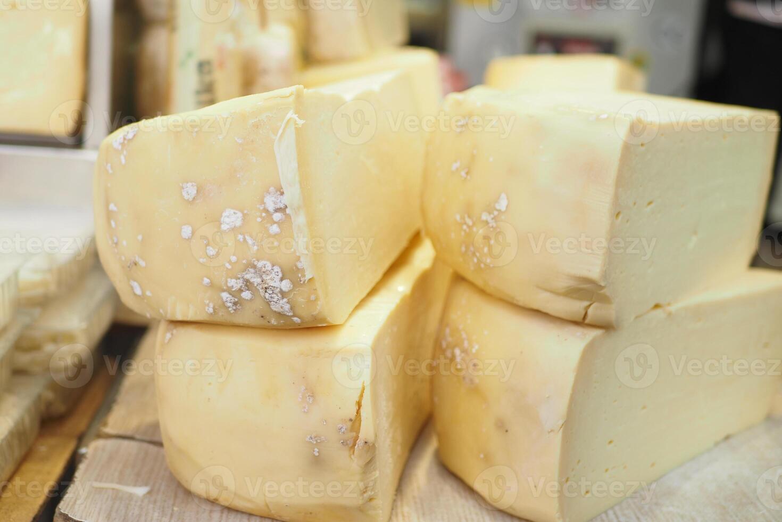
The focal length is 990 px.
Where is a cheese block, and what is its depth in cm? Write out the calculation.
Position in the image: (263, 203)
Opposite edges: (98, 248), (422, 161)
Apparent size = √((422 − 98)² + (248 − 161)²) = 335 px
Physical size ≈ 18.0 cm
Distance = focal length × physical size ÷ apparent size = 990 × 18.0 ÷ 335 = 53.2 cm
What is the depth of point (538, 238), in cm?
54.5
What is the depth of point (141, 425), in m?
0.656
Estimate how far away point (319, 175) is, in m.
0.523
